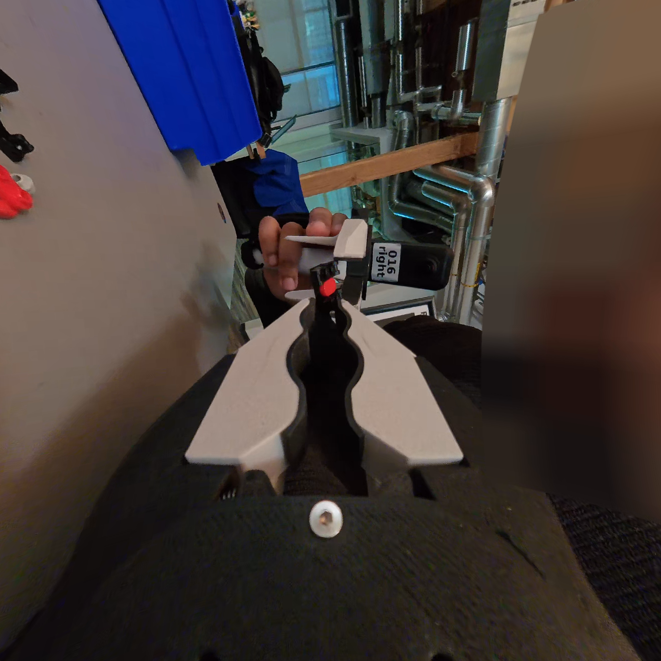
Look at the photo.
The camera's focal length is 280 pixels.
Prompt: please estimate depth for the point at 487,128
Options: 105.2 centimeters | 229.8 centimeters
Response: 229.8 centimeters

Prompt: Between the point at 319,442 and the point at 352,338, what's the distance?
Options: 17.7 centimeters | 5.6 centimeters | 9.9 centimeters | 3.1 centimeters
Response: 17.7 centimeters

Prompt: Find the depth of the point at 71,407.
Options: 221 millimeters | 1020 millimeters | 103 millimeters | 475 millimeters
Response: 103 millimeters

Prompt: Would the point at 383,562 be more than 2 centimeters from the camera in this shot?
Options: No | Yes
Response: Yes

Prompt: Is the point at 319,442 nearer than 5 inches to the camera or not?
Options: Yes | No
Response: No

